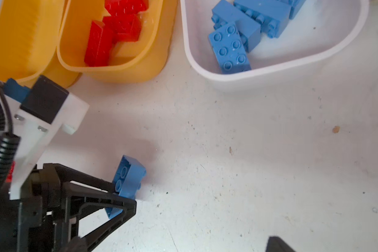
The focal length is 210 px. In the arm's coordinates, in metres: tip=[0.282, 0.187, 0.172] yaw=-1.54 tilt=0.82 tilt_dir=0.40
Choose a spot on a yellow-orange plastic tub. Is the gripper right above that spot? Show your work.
Yellow-orange plastic tub: at (161, 42)
Where the gripper would land: (220, 215)
Offset right in the image ≈ -0.057 m
Offset up in the image ≈ 0.200 m
Image right, in the arm's axes = (cos(yaw), sin(yaw)) = (cos(-1.54), sin(-1.54)) = (0.031, -1.000)
Image up, in the arm's axes = (-sin(yaw), cos(yaw)) = (1.000, 0.031)
Move = offset right × image right + offset up × image up = -0.057 × (0.031, -1.000) + 0.200 × (1.000, 0.031) = (0.198, 0.063) m
Goal = tip + move = (0.282, 0.187) + (0.198, 0.063) = (0.480, 0.250) m
Distance to move = √(0.198² + 0.063²) = 0.208 m
Lined up (within 0.02 m)? 0.208 ≥ 0.02, so no
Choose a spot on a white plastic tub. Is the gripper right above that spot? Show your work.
White plastic tub: at (273, 75)
Where the gripper would land: (220, 215)
Offset right in the image ≈ 0.066 m
Offset up in the image ≈ 0.125 m
Image right, in the arm's axes = (cos(yaw), sin(yaw)) = (cos(-1.54), sin(-1.54)) = (0.031, -1.000)
Image up, in the arm's axes = (-sin(yaw), cos(yaw)) = (1.000, 0.031)
Move = offset right × image right + offset up × image up = 0.066 × (0.031, -1.000) + 0.125 × (1.000, 0.031) = (0.127, -0.062) m
Goal = tip + move = (0.282, 0.187) + (0.127, -0.062) = (0.409, 0.125) m
Distance to move = √(0.127² + (-0.062)²) = 0.141 m
Lined up (within 0.02 m)? 0.141 ≥ 0.02, so no
